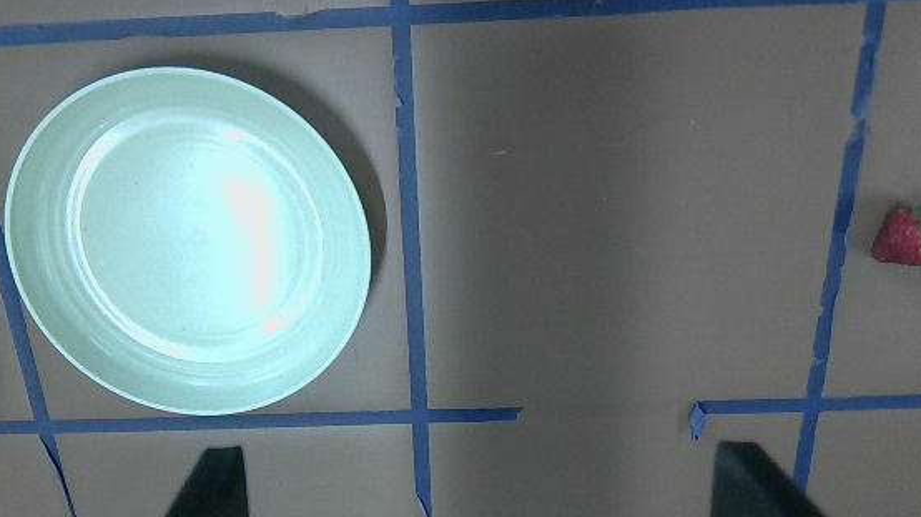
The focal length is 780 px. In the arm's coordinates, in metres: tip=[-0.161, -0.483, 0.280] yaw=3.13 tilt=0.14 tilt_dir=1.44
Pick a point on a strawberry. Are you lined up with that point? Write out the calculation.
Strawberry: pixel (910, 236)
Spot straight below the gripper: (462, 171)
Gap right in the image ≈ 0.232 m
Gap up in the image ≈ -0.033 m
Image right, in the arm's axes = (cos(yaw), sin(yaw)) = (cos(3.13), sin(3.13)) = (-1.000, 0.012)
Image up, in the arm's axes = (-sin(yaw), cos(yaw)) = (-0.012, -1.000)
Move = gap right × image right + gap up × image up = 0.232 × (-1.000, 0.012) + (-0.033) × (-0.012, -1.000) = (-0.232, 0.036) m
Goal = tip + move = (-0.161, -0.483) + (-0.232, 0.036) = (-0.393, -0.447) m
Distance to move = √((-0.232)² + 0.036²) = 0.235 m
Lined up (within 0.02 m)? 0.235 ≥ 0.02, so no
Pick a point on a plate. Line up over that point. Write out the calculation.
Plate: pixel (188, 235)
Spot straight below the gripper: (462, 171)
Gap right in the image ≈ -0.152 m
Gap up in the image ≈ -0.032 m
Image right, in the arm's axes = (cos(yaw), sin(yaw)) = (cos(3.13), sin(3.13)) = (-1.000, 0.012)
Image up, in the arm's axes = (-sin(yaw), cos(yaw)) = (-0.012, -1.000)
Move = gap right × image right + gap up × image up = -0.152 × (-1.000, 0.012) + (-0.032) × (-0.012, -1.000) = (0.152, 0.030) m
Goal = tip + move = (-0.161, -0.483) + (0.152, 0.030) = (-0.009, -0.453) m
Distance to move = √(0.152² + 0.030²) = 0.155 m
Already lined up (within 0.02 m)? 0.155 ≥ 0.02, so no
